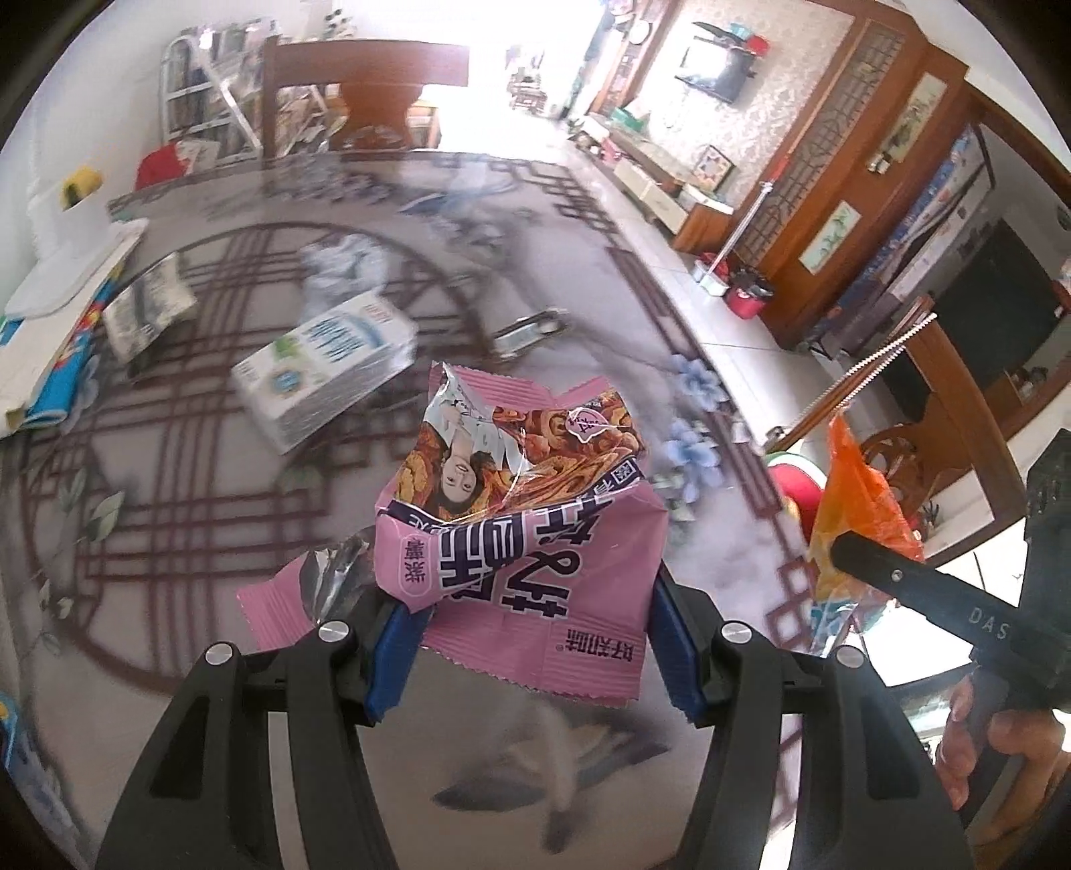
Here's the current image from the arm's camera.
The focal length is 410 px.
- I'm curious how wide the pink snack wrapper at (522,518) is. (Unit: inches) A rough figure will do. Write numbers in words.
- Three inches.
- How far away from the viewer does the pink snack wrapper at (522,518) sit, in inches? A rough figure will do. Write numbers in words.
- Four inches.
